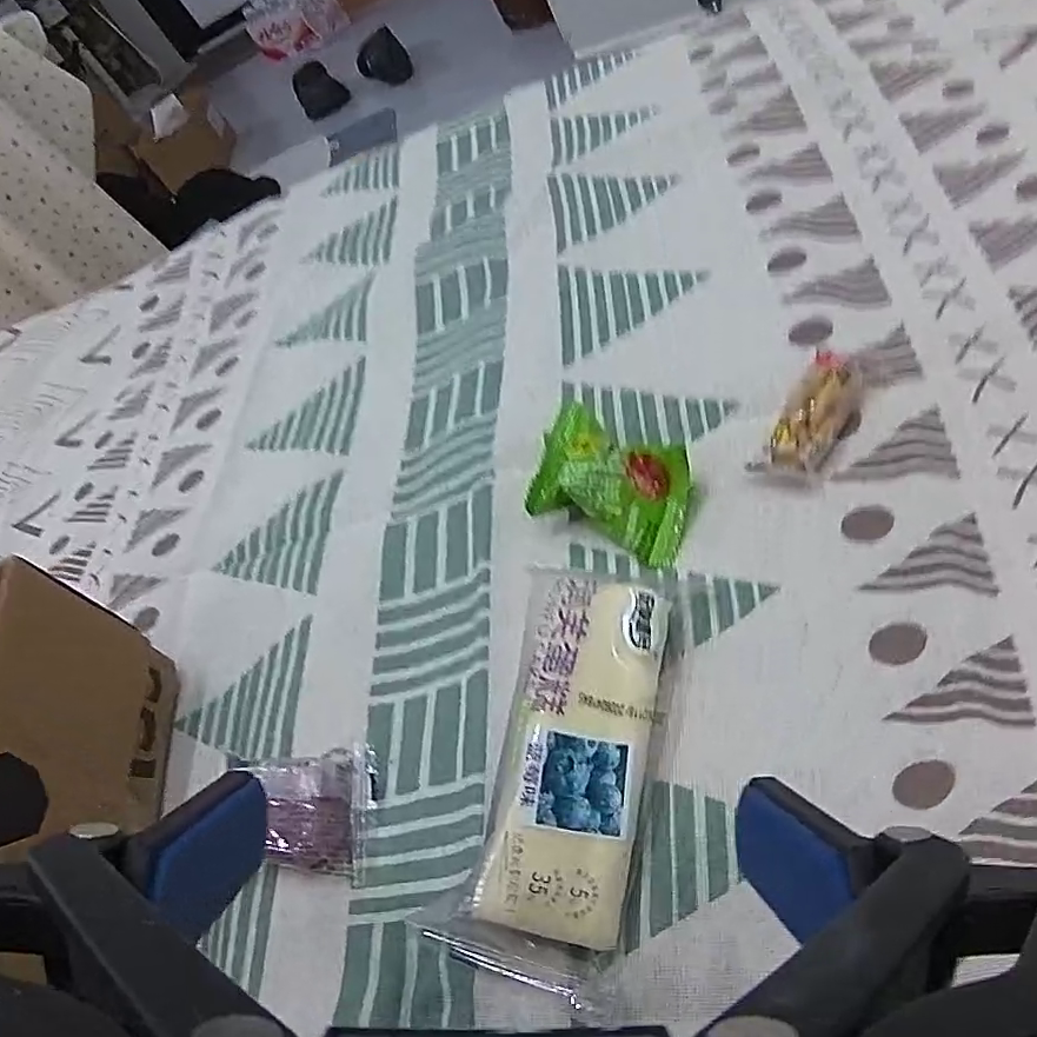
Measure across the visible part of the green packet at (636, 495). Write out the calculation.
Actual size ≈ 5.7 cm
Edge pixels: (542, 455), (689, 517)
Size in the image = √((689 - 542)² + (517 - 455)²) = 160 px
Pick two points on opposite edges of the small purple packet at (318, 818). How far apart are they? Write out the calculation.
Actual size ≈ 4.1 cm
Edge pixels: (308, 757), (329, 874)
Size in the image = √((329 - 308)² + (874 - 757)²) = 119 px
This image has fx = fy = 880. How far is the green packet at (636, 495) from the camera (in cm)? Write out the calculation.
Depth = focal length × actual size / size in the image = 880 × 5.7 / 160 = 31.4 cm
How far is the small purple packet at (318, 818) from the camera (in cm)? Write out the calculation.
Depth = focal length × actual size / size in the image = 880 × 4.1 / 119 = 30.3 cm
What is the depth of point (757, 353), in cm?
33.0
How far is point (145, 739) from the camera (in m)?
0.336
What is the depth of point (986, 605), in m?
0.237
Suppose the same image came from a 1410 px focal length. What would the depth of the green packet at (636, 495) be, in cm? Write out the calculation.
Depth = focal length × actual size / size in the image = 1410 × 5.7 / 160 = 50.2 cm
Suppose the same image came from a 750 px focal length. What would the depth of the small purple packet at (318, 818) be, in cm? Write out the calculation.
Depth = focal length × actual size / size in the image = 750 × 4.1 / 119 = 25.8 cm
